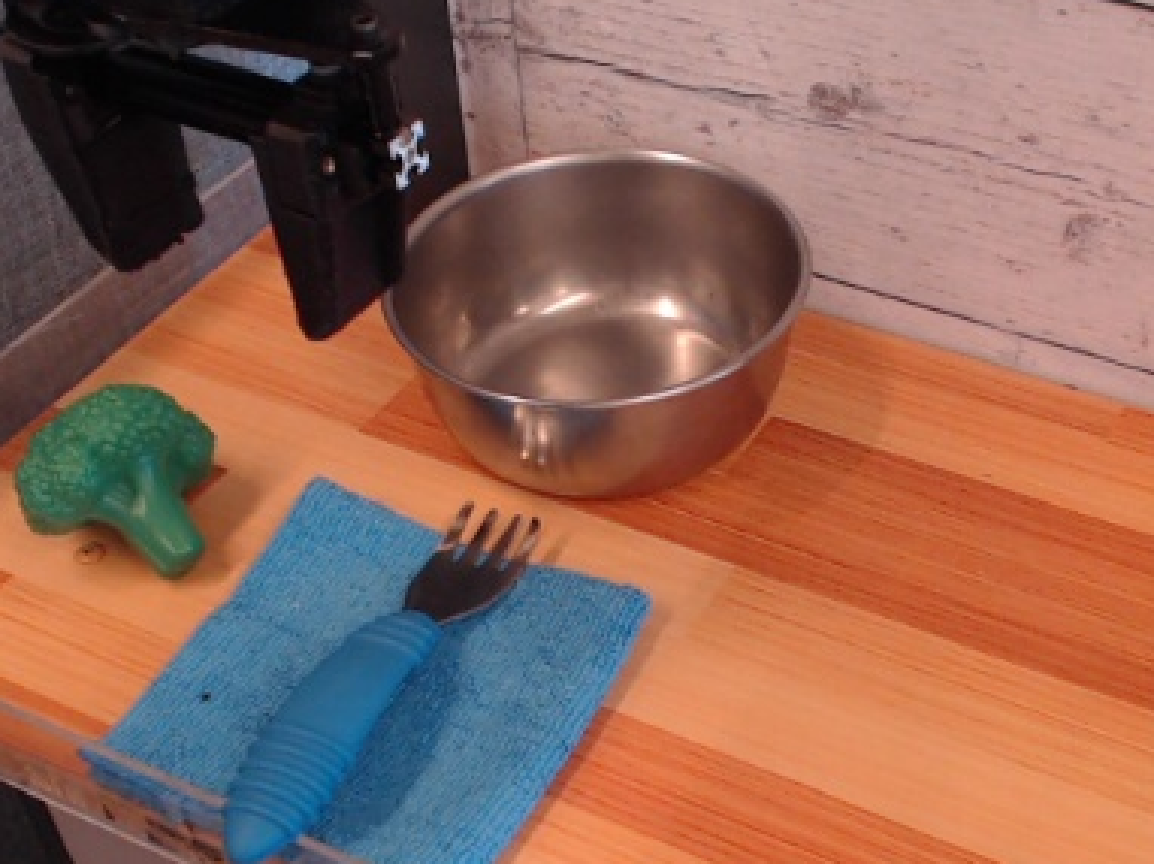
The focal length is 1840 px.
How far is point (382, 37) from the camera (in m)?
0.330
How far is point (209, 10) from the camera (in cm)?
33.8
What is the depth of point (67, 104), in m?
0.368
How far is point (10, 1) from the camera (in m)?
0.370
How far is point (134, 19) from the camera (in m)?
0.338
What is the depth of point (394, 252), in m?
0.379
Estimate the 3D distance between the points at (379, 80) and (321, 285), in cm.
4.5
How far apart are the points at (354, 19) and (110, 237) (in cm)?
8.9
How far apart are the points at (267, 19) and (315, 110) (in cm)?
1.8
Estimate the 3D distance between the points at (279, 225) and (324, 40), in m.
0.040
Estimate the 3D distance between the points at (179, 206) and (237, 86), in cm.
5.7
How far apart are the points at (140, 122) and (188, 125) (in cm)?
3.1
